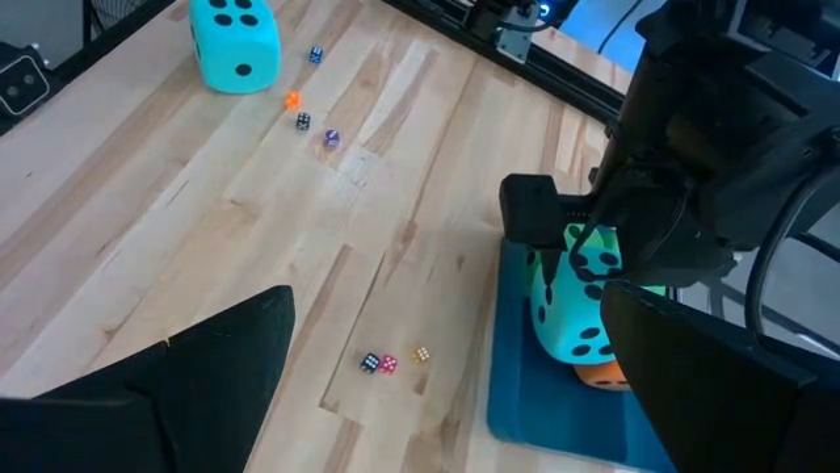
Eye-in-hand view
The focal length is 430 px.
Query: Alignment to the blue tray at column 561, row 415, two components please: lateral and vertical. Use cm.
Result: right 13.8 cm; down 27.8 cm
Query: What is the distance that the fingertips are from the big teal die at column 234, row 26? Use cm.
Result: 44.1 cm
Query: How far is the blue tray at column 561, row 415 beyond where the jaws currently end, along the gripper axis? Use cm.
Result: 25.3 cm
